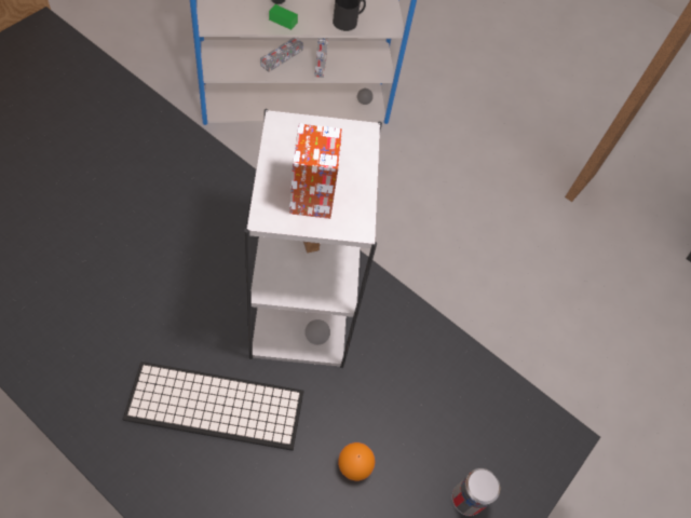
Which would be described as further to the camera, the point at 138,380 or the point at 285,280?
the point at 138,380

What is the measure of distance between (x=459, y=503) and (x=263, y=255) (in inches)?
24.60

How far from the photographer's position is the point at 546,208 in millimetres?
2694

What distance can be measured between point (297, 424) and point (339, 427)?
91 millimetres

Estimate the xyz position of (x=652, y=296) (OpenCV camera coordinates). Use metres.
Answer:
(1.114, 0.135, 2.537)

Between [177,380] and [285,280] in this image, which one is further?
[177,380]

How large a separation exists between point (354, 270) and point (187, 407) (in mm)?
460

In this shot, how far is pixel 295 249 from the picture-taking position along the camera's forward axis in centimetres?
137.2

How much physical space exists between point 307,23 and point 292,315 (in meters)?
1.295

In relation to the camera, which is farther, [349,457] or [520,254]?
[520,254]

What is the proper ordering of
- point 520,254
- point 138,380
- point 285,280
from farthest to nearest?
point 520,254 → point 138,380 → point 285,280

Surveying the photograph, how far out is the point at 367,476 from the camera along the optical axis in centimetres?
138.4

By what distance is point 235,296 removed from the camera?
5.253ft

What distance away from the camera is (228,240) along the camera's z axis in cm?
167.7

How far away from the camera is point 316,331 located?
4.923 ft

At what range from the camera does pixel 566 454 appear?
4.891ft

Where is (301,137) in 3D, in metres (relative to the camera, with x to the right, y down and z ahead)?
(-0.065, -0.180, 1.026)

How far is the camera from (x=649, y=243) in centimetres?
265.9

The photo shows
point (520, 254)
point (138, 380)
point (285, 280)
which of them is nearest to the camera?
point (285, 280)

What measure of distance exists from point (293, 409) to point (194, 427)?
0.677 feet

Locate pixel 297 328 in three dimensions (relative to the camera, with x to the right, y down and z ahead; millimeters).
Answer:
(-109, 157, 1559)

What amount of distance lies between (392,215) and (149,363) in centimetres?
132.8

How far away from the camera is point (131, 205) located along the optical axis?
5.574 ft
